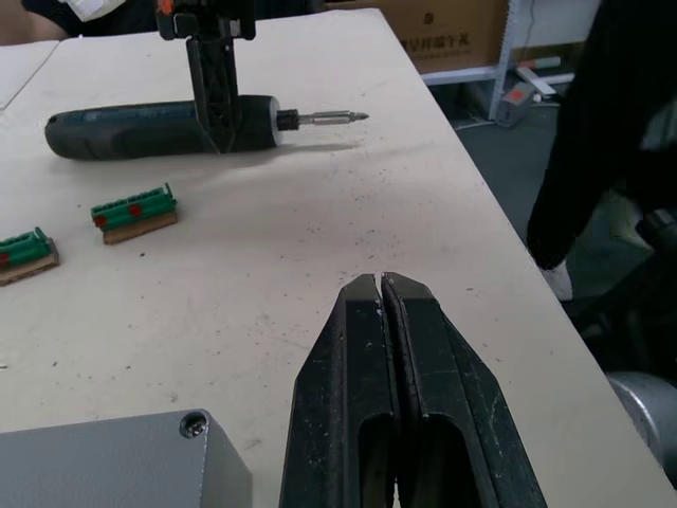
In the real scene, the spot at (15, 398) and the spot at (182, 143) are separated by 19 centimeters, point to point.
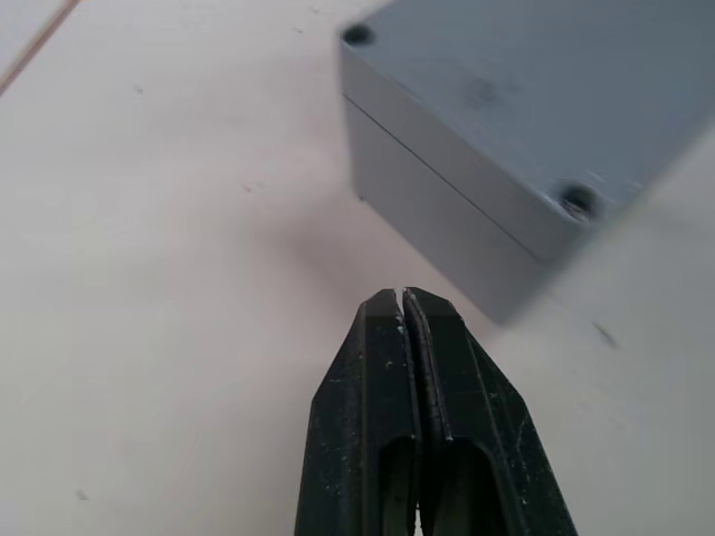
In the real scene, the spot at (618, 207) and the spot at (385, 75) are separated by 6 centimeters, point to point.
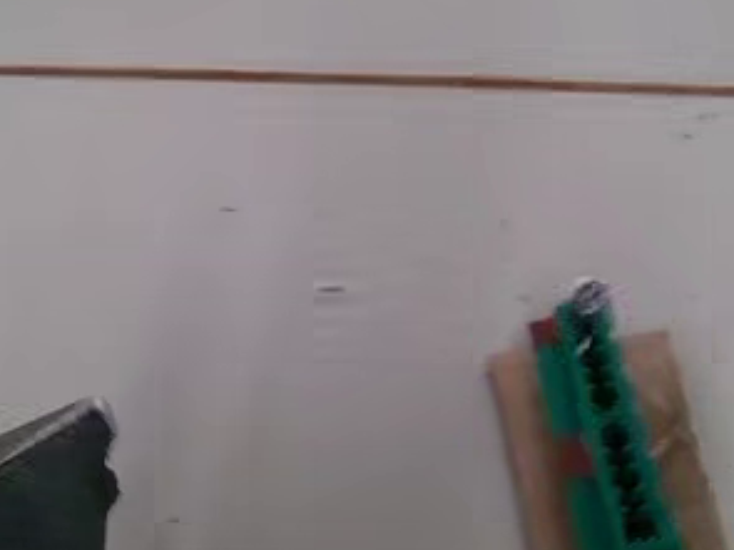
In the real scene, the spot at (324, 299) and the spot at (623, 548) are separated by 7 centimeters, point to point.
